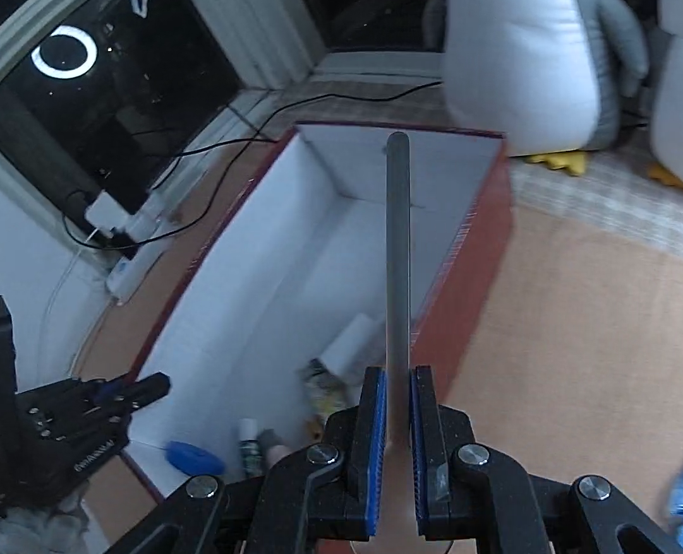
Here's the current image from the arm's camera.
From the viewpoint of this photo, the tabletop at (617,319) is two hundred thirty millimetres away.
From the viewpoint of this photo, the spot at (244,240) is three hundred twenty millimetres away.
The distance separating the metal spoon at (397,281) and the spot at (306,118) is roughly four hundred fifty-eight millimetres.
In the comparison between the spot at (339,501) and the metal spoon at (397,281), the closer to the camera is the spot at (339,501).
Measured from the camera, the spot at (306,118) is five hundred twenty-six millimetres away.
